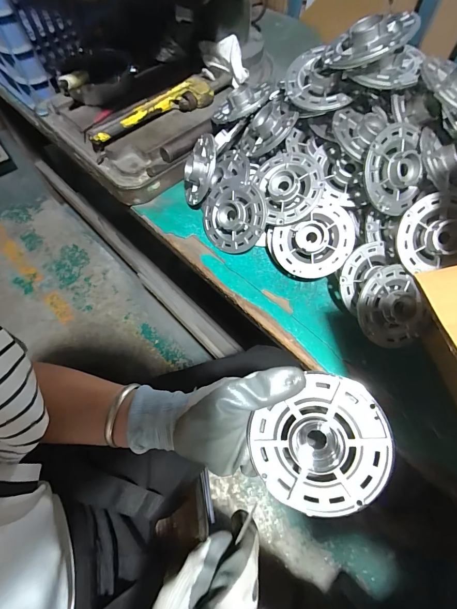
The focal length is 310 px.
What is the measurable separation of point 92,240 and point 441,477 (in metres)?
1.405

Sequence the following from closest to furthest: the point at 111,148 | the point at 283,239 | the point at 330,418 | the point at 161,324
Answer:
the point at 330,418 < the point at 283,239 < the point at 111,148 < the point at 161,324

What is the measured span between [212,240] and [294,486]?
368mm

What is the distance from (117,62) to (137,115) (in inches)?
7.58

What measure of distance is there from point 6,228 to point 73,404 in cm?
151.7

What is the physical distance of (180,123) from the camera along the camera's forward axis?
56.2 centimetres

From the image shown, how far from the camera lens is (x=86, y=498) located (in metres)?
0.343

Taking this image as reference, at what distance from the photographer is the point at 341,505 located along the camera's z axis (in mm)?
245

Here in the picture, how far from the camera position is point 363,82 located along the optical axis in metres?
0.398

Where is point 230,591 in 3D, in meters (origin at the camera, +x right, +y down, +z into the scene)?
(0.001, 0.195, 0.213)

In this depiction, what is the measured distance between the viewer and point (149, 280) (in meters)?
1.031

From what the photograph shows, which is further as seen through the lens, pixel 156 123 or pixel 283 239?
pixel 156 123

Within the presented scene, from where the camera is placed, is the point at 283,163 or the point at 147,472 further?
the point at 283,163

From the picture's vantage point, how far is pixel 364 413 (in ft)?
0.813

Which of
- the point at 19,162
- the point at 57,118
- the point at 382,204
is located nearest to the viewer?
the point at 382,204

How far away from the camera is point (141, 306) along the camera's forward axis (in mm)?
1233

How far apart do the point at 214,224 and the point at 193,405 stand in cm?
32.5

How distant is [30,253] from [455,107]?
1517 millimetres

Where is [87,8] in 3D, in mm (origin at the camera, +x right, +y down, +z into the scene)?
(-264, -554, 585)

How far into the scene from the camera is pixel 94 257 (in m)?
1.348

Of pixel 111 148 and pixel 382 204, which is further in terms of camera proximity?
pixel 111 148

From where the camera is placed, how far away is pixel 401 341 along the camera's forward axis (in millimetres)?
429

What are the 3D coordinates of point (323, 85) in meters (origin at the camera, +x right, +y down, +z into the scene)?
(0.132, -0.306, 0.436)
